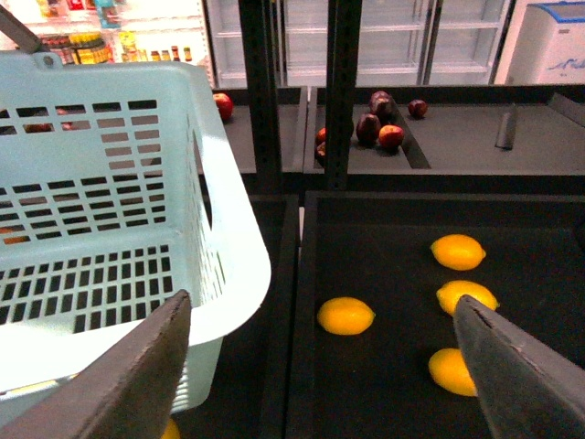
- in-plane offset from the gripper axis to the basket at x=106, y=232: 219 mm to the left, then 144 mm down
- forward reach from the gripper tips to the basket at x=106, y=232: 272 mm
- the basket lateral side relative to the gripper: Left
